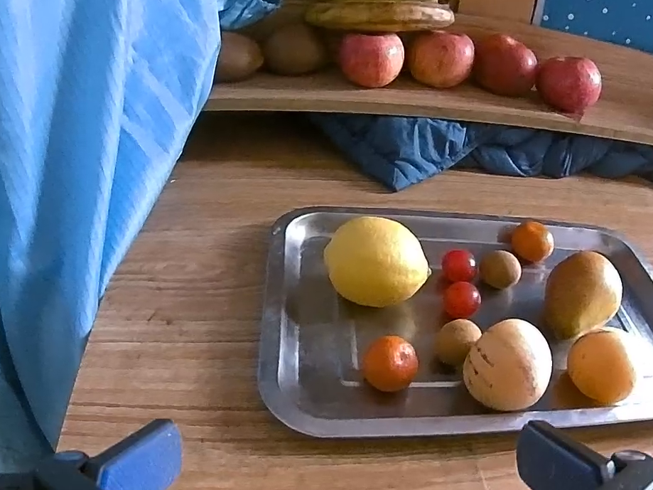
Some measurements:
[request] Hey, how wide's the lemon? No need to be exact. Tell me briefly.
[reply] Looks like 60 millimeters.
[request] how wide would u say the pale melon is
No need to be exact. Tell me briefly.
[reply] 50 millimeters or so.
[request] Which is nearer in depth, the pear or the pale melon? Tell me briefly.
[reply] The pale melon is the nearer one.
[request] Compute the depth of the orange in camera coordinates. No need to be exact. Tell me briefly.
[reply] About 282 millimeters.
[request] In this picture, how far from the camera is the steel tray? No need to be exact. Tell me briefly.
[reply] 290 millimeters.
